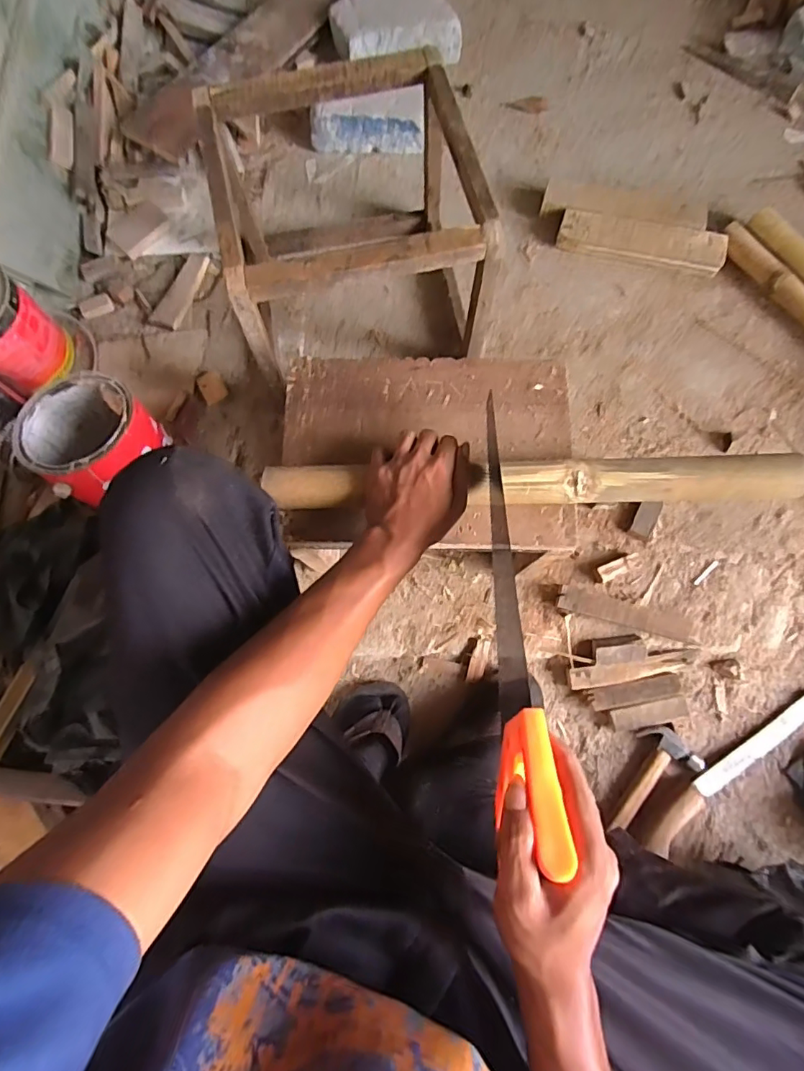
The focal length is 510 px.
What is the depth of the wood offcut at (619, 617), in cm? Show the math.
Edge pixels: (557, 595), (693, 632)
True size ≈ 19.9 cm
Size in the image = √((693 − 557)² + (632 − 595)²) = 141 px
Distance = focal length × true size ÷ size in the image = 510 × 19.9 ÷ 141 = 72.0 cm
